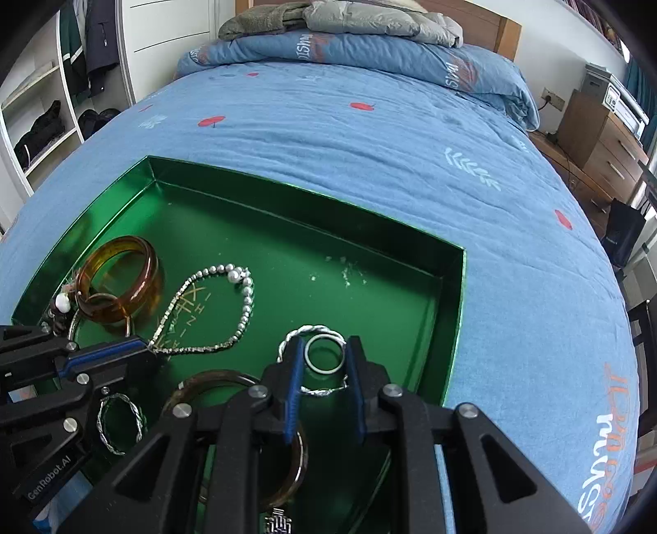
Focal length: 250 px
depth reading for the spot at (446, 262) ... 5.8 inches
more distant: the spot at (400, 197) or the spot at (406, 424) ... The spot at (400, 197)
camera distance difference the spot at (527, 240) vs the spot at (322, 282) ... 1.9 inches
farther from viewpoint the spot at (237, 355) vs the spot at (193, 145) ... The spot at (193, 145)
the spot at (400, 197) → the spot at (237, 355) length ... 7.5 inches
